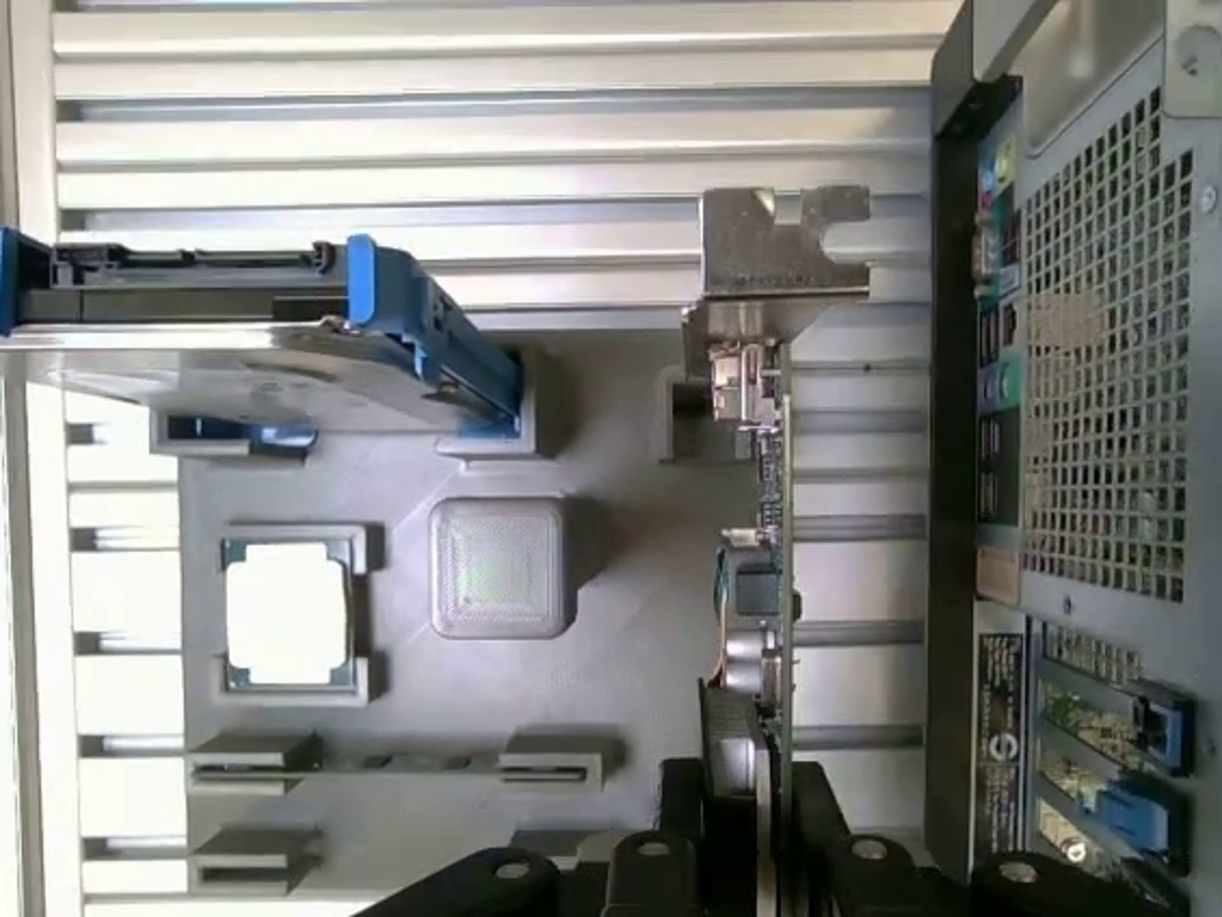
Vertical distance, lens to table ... 32cm
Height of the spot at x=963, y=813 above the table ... 2cm
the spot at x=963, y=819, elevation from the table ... 2cm
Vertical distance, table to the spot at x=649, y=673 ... 0cm
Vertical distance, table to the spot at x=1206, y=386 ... 15cm
